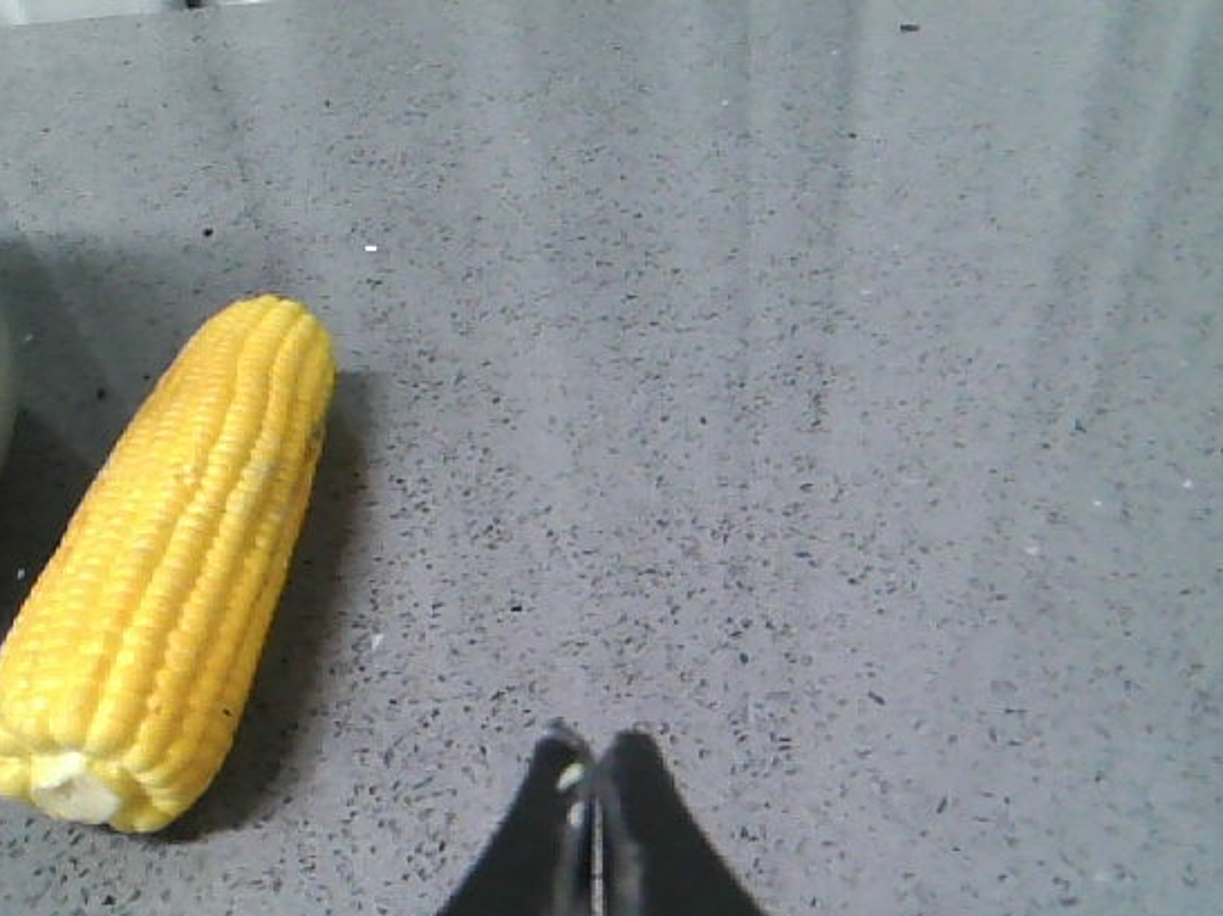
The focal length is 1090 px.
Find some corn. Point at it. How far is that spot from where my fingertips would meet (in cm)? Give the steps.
Where the fingertips would meet: pixel (599, 812), depth ~ 11.7 cm
Corn: pixel (119, 684), depth ~ 21.6 cm
Forward = object depth - fingertip depth = 21.6 - 11.7 = 9.9 cm
Right of the fingertips ~ -9.3 cm
Down from the fingertips ~ 0.1 cm
Distance = sqrt(forward**2 + right**2 + down**2) = sqrt(9.9**2 + (-9.3)**2 + 0.1**2) = 13.6 cm
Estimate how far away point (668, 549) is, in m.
0.289
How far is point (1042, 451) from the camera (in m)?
0.305
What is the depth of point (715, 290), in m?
0.371
